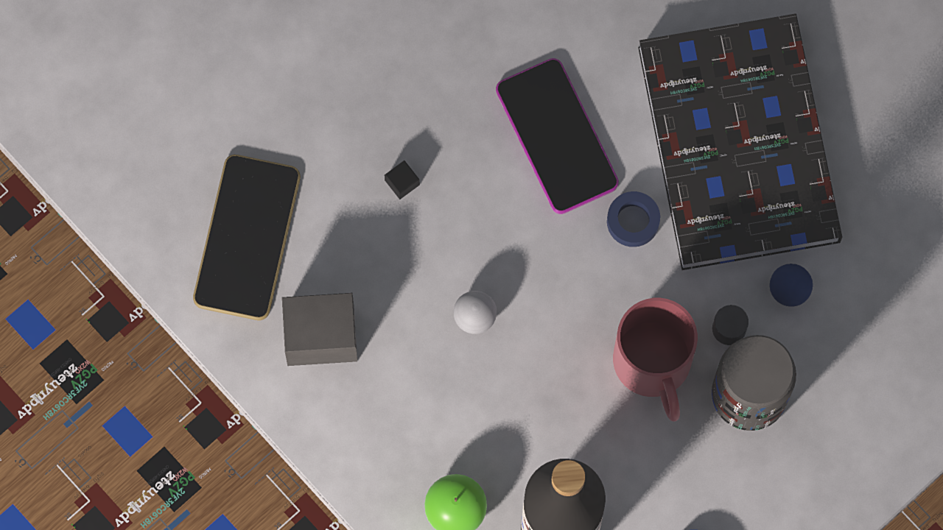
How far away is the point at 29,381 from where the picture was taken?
4617 millimetres

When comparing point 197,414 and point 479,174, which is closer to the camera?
point 479,174

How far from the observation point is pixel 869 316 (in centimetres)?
394.3

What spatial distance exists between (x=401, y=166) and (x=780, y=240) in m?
0.384

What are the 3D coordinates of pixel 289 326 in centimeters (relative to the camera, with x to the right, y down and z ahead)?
(-17.7, 6.0, 386.9)

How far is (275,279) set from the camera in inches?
155.15

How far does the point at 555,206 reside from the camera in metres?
3.959

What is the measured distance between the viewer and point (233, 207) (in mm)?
3956

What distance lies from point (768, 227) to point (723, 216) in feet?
0.150

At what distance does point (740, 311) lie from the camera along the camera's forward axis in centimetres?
391.0

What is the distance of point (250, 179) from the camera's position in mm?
3963

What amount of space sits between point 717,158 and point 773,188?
0.208 ft

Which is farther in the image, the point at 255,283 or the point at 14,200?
the point at 14,200

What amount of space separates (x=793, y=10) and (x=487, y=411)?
1.694ft

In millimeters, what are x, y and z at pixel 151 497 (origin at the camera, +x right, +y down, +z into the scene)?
(-370, 268, 4586)

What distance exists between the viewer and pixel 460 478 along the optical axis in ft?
12.653

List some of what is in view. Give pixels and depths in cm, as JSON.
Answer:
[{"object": "book", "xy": [739, 141], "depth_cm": 395.7}]
